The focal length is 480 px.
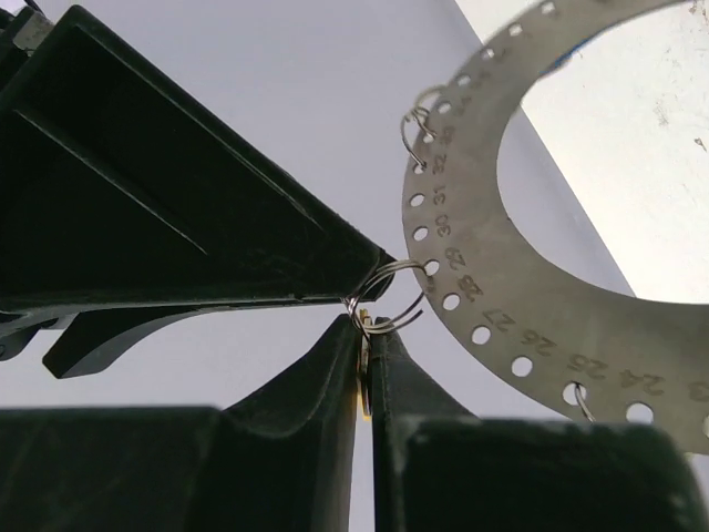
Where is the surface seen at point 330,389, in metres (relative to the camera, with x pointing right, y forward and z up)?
(-0.004, 0.088, -0.023)

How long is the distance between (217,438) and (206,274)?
73mm

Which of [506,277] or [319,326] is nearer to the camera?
[506,277]

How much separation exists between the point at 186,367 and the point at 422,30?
0.56m

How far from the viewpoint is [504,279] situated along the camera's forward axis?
0.16 metres

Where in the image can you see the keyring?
(537, 321)

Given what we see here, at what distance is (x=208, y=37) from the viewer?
0.72 meters

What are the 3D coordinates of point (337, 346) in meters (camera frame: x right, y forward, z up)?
(-0.004, 0.114, -0.019)

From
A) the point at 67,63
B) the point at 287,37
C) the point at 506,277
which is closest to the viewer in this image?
the point at 67,63

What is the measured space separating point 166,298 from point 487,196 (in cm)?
11.0

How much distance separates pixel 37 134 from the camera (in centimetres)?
10.4

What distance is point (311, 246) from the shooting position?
10.3 centimetres

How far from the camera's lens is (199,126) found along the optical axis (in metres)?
0.10

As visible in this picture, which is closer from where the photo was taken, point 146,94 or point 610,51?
point 146,94

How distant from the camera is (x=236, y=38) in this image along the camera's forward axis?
718mm

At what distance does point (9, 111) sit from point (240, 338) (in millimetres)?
565

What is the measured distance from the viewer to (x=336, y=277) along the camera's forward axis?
10.3 centimetres

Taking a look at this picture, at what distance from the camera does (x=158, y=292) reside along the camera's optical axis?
106 millimetres
